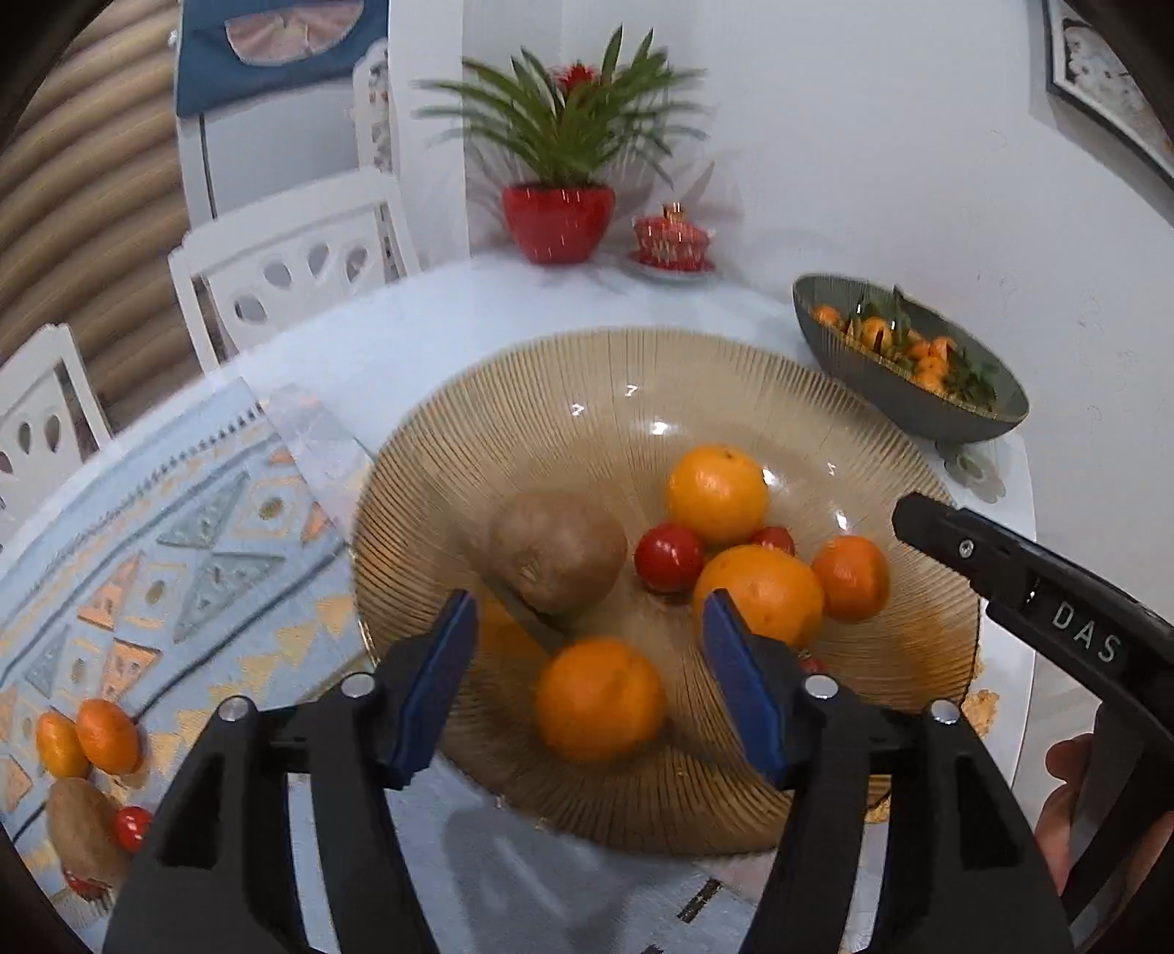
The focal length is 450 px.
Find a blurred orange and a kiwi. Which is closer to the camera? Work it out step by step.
Blurred orange: at (600, 696), depth: about 13.5 cm
Kiwi: at (557, 561), depth: about 18.3 cm
Compare the depths: 13.5 < 18.3
Closer: blurred orange
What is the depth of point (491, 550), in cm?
19.7
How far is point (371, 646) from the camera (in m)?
0.124
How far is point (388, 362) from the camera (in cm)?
37.8
